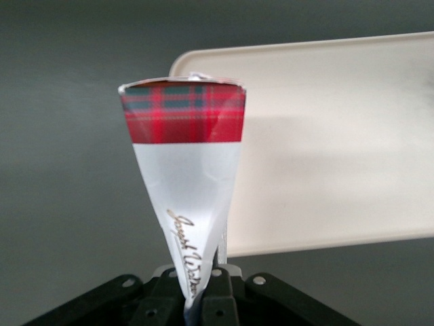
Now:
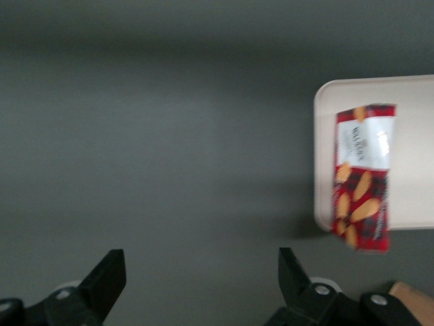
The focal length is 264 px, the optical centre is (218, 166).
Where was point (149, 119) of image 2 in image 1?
out of view
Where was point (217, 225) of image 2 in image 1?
[93, 237]
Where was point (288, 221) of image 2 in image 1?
hidden
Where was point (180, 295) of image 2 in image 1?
out of view
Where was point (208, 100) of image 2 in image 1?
[55, 70]
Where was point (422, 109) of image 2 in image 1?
[344, 65]
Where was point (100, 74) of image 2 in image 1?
out of view
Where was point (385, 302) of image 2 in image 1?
on the gripper
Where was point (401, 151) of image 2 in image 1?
[320, 123]
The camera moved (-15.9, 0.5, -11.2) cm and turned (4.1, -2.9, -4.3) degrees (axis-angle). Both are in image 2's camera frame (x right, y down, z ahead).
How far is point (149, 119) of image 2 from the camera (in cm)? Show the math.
Same point in image 1: out of view, so can't triangulate
Depth ≈ 45.7 cm
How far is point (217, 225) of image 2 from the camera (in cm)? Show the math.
Same point in image 1: (93, 237)
Lens distortion: small
Corrected for the turn = (93, 237) rotated by (-4.1, 2.9, 4.3) degrees = (101, 247)
Shift in x = 101 − 217 = -116 px
Pixels from centre = 101 − 218 = -117 px
Depth = (focal length × move right − pixels from centre × move ahead) / shift = (264 × (-15.9) − (-117) × (-11.2)) / (-116) = (-4197.6 − 1310.4) / (-116) = -5508 / (-116) = 47.5 cm
